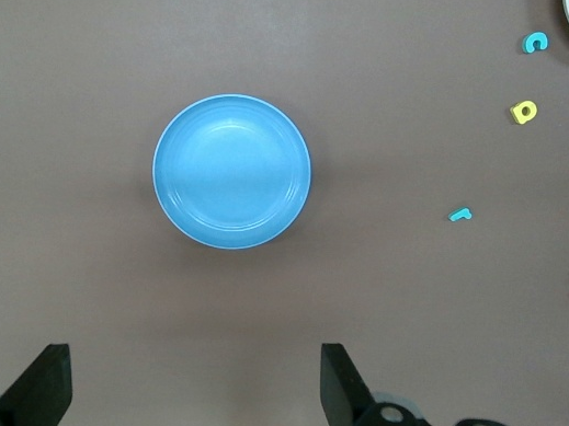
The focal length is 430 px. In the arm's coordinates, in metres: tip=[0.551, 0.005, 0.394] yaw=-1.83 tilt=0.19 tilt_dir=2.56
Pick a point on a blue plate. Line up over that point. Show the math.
Blue plate: at (231, 165)
Spot straight below the gripper: (233, 160)
Offset right in the picture: about -0.002 m
Offset up in the picture: about -0.008 m
Picture right, in the arm's axes = (cos(yaw), sin(yaw)) = (cos(-1.83), sin(-1.83)) = (-0.256, -0.967)
Picture up, in the arm's axes = (-sin(yaw), cos(yaw)) = (0.967, -0.256)
Move = offset right * picture right + offset up * picture up = -0.002 * (-0.256, -0.967) + (-0.008) * (0.967, -0.256) = (-0.007, 0.004) m
New position = tip + move = (0.551, 0.005) + (-0.007, 0.004) = (0.544, 0.009) m
Distance to move = sqrt((-0.007)^2 + 0.004^2) = 0.008 m
Lined up to begin with (within 0.02 m)? 0.008 < 0.02, so yes
